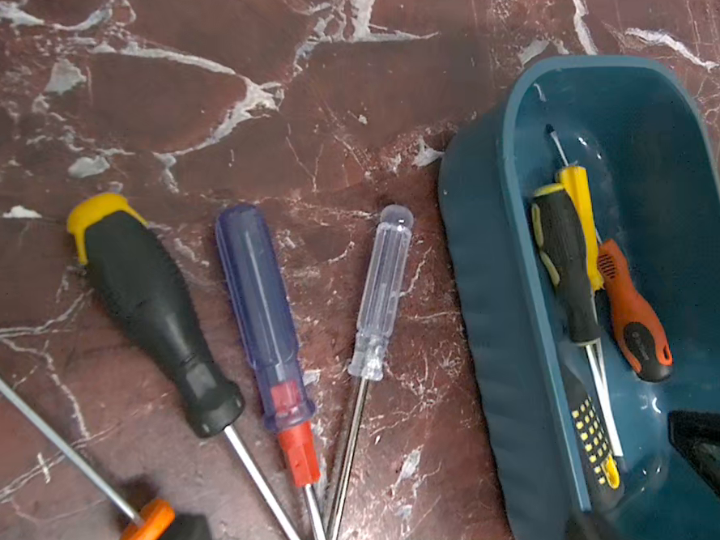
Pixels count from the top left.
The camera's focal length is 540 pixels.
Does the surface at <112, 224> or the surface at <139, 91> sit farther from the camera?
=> the surface at <139, 91>
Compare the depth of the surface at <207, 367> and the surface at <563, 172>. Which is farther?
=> the surface at <563, 172>
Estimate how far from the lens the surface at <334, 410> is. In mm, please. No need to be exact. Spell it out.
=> two hundred forty millimetres
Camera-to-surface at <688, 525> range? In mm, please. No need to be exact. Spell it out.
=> two hundred ninety-seven millimetres
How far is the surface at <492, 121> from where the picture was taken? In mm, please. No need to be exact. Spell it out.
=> two hundred twenty-nine millimetres
